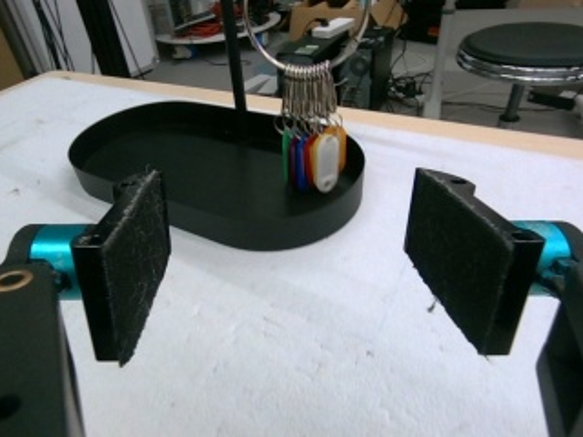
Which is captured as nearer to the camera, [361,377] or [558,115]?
[361,377]

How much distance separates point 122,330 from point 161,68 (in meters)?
2.941

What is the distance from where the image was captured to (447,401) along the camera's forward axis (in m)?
0.202

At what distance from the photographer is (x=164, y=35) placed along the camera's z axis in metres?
2.771

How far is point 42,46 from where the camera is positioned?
1.778m

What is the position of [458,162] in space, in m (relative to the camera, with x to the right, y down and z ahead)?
(0.147, -0.050, 0.366)

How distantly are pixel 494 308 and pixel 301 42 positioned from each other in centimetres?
178.0

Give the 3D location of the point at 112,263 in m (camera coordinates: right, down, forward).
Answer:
(-0.034, 0.008, 0.072)

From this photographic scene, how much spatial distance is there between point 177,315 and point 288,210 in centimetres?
12.4

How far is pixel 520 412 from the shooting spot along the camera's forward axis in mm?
197

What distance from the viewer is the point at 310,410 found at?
0.199 metres

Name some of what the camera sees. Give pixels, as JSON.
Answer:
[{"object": "key ring", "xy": [305, 30]}]

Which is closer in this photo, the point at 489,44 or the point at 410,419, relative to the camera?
the point at 410,419

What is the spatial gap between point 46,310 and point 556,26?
50.54 inches

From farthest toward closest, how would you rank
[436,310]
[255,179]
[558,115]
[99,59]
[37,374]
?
[558,115] → [99,59] → [255,179] → [436,310] → [37,374]

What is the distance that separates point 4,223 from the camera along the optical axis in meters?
0.333

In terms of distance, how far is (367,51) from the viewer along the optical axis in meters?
1.631

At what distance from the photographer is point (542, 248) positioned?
7.4 cm
